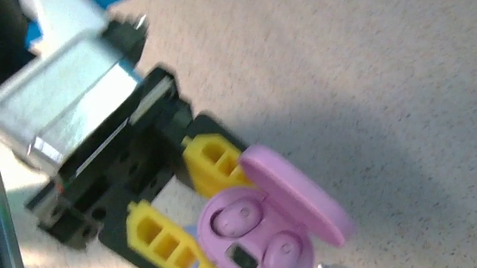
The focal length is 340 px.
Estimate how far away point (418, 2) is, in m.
0.47
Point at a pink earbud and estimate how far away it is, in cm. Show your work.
Location: (281, 254)
Edges: (264, 253), (296, 263)
Apparent size = sqrt((296 - 264)^2 + (263 - 253)^2) = 34 px
True size: about 1.5 cm
Distance = focal length * true size / apparent size = 340 * 1.5 / 34 = 15.0 cm
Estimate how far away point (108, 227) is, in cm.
14.6
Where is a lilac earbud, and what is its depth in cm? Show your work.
Location: (239, 216)
Edges: (218, 234), (258, 203)
Apparent size = sqrt((258 - 218)^2 + (234 - 203)^2) = 51 px
True size: about 2.3 cm
Distance = focal length * true size / apparent size = 340 * 2.3 / 51 = 15.3 cm
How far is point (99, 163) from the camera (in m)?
0.15
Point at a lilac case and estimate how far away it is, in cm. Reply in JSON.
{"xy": [297, 207], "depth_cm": 14.1}
